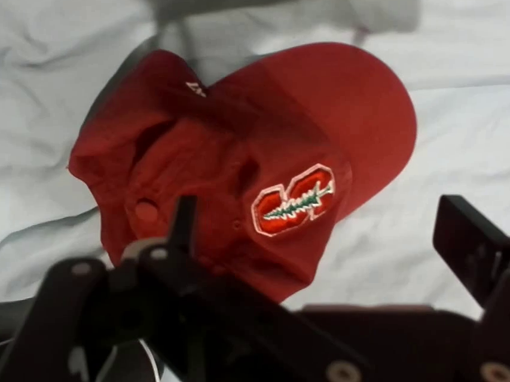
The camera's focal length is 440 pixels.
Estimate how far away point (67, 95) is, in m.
0.299
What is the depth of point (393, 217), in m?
0.353
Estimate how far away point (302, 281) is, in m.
0.280
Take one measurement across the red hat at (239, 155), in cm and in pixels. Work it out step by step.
Real size ≈ 20.1 cm
Opposite edges: (90, 119), (380, 189)
Apparent size = √((380 - 90)² + (189 - 119)²) = 298 px
